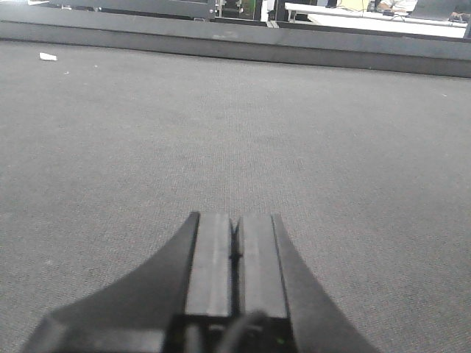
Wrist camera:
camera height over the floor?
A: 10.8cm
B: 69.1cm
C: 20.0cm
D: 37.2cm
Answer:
C: 20.0cm
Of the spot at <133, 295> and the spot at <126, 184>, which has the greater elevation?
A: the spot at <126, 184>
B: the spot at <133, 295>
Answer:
B: the spot at <133, 295>
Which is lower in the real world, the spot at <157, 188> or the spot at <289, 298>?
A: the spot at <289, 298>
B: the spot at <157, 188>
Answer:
B: the spot at <157, 188>
